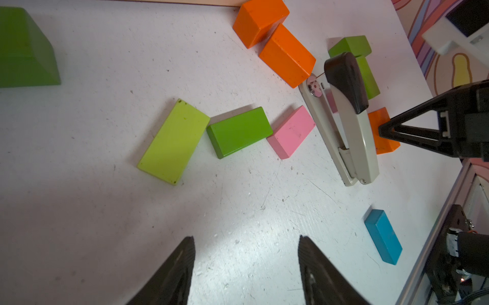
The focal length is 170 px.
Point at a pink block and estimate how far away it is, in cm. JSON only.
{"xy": [286, 140], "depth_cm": 17.9}
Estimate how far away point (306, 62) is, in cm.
19.6
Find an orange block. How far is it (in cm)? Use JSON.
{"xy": [262, 14], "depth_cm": 17.9}
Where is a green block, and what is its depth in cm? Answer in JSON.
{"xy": [167, 156], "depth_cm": 12.8}
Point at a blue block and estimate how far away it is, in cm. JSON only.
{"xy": [377, 224], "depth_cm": 21.9}
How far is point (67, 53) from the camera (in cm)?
12.4
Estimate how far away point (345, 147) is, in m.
0.220
